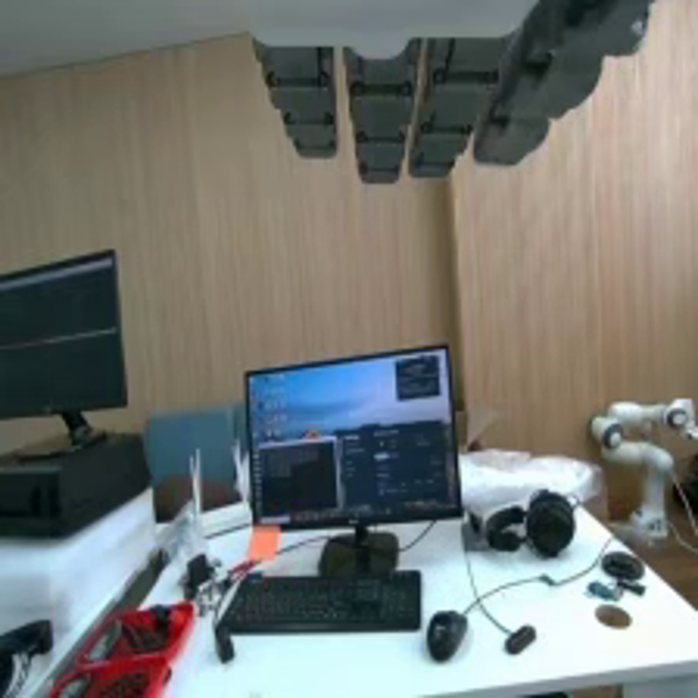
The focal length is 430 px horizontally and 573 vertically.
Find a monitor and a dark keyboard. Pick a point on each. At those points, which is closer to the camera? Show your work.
Monitor: pixel (359, 440), depth ~ 108.9 cm
Dark keyboard: pixel (381, 602), depth ~ 91.3 cm
Depths: 91.3 < 108.9
Closer to the camera: dark keyboard
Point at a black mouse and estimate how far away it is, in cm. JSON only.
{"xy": [447, 627], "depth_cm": 79.3}
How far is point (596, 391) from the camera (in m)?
2.55
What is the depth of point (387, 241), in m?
2.85
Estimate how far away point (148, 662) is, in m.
0.83
